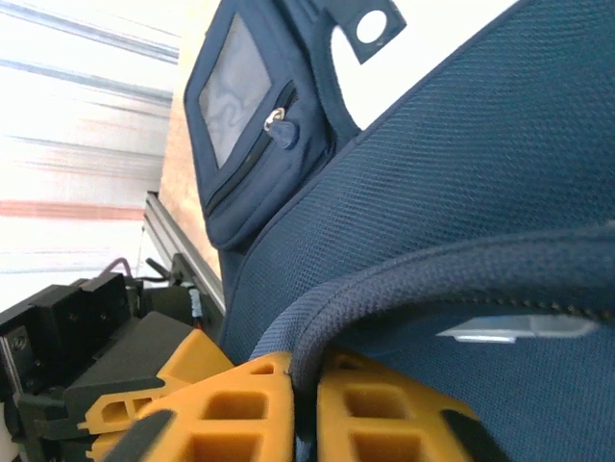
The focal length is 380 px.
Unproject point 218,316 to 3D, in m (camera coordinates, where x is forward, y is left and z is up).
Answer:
(0.453, 0.104, -0.105)

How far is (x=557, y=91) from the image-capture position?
0.320 ft

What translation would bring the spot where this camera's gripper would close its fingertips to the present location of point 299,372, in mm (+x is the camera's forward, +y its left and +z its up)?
(-20, 2, 6)

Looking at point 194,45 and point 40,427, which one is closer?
point 40,427

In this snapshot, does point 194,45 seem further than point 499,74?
Yes

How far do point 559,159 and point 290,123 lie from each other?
127mm

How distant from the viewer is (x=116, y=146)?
0.660 meters

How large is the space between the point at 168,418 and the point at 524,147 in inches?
4.12

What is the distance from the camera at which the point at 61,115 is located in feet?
1.951

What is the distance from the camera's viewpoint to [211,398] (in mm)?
67

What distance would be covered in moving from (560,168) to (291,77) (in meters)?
0.143

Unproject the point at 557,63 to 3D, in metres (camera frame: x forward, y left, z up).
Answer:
(0.099, -0.066, 0.043)

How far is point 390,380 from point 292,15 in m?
0.201

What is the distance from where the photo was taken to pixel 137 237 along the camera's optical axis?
0.757 meters

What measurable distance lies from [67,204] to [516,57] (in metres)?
0.730

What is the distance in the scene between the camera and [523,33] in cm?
10.5

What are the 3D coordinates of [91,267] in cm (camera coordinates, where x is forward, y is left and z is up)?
(73.2, 41.6, -7.5)

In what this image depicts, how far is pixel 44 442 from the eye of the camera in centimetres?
16.5

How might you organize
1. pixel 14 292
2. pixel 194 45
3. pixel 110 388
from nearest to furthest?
pixel 110 388 < pixel 194 45 < pixel 14 292

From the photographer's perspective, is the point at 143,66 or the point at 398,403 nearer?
the point at 398,403

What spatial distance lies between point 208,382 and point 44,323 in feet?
0.458

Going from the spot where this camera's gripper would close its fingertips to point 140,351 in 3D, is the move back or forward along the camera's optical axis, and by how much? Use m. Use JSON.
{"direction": "forward", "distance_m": 0.079}

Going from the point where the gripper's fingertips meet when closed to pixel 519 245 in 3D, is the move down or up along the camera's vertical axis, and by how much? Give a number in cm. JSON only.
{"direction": "up", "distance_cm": 3.1}

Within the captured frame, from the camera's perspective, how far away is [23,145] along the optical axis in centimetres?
58.5

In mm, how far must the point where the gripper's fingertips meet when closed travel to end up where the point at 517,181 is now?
74

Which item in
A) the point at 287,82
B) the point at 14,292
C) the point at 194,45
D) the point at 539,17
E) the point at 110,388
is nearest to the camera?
the point at 539,17

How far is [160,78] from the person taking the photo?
0.649m
